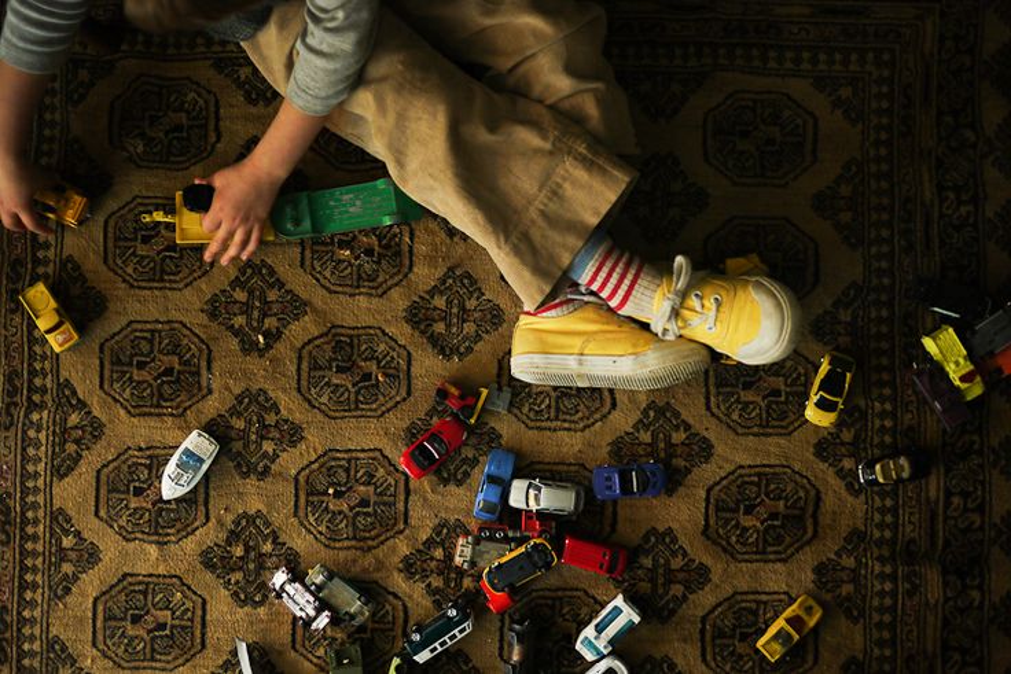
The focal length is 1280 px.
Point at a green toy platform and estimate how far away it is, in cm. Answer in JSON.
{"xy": [342, 210], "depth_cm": 122.1}
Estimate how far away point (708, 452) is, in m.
1.229
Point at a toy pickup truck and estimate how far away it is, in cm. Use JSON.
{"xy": [953, 361], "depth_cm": 119.7}
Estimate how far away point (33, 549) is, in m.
1.230
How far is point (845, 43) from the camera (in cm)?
123.9
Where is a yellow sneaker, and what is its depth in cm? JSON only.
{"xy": [599, 352], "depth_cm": 118.1}
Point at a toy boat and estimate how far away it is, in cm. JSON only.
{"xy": [188, 464], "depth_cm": 121.2}
